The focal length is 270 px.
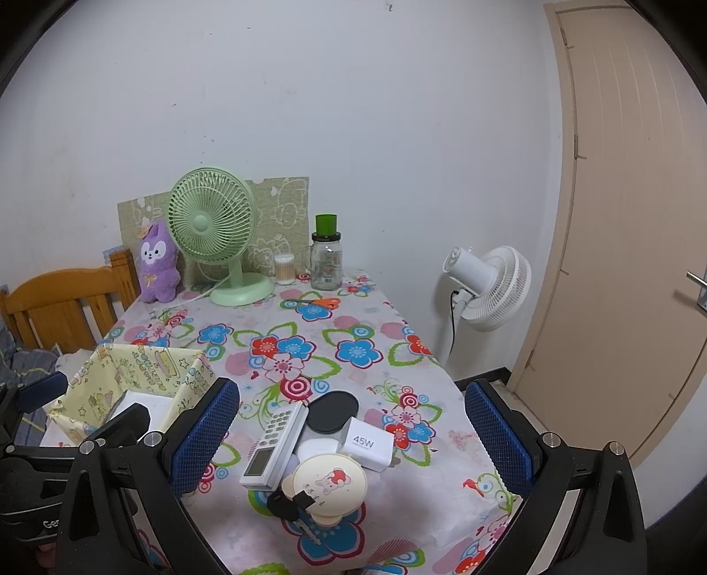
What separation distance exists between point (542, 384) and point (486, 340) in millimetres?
403

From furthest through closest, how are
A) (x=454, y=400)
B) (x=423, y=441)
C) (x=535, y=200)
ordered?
(x=535, y=200), (x=454, y=400), (x=423, y=441)

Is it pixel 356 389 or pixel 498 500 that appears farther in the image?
pixel 356 389

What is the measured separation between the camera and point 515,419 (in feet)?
0.25

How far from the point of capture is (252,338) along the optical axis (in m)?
0.49

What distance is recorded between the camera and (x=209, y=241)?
1.618 ft

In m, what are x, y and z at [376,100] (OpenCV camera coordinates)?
(0.070, -0.565, 0.606)

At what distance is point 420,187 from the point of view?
0.76 metres

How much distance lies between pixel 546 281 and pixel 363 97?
3.505 ft

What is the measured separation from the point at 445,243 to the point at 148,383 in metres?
0.90

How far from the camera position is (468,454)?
0.27 meters

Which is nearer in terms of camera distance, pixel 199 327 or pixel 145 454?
pixel 145 454

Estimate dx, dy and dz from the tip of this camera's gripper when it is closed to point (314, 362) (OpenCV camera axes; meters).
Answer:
(-0.060, 0.060, 0.305)

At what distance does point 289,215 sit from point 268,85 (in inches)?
15.16

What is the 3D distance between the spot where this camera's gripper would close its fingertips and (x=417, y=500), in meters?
0.21

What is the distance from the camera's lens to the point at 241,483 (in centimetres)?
22.2

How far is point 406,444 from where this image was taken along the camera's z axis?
11.51 inches

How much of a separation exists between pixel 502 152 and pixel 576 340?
2.717 ft

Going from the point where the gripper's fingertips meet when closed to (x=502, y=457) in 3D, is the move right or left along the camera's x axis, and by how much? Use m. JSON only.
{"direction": "right", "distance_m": 0.051}

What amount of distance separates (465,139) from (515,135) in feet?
0.82

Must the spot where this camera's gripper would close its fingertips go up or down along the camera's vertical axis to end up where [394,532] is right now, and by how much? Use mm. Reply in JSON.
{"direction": "down", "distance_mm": 186}

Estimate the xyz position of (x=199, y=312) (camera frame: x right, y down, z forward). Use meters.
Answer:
(-0.357, 0.023, 0.567)

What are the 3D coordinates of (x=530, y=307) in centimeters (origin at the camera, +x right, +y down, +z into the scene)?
(86.5, 2.1, 111.1)

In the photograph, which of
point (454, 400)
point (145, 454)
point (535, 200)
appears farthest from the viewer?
point (535, 200)

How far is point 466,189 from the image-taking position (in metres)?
0.79

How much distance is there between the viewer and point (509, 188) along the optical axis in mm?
821

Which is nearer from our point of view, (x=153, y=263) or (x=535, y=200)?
(x=153, y=263)
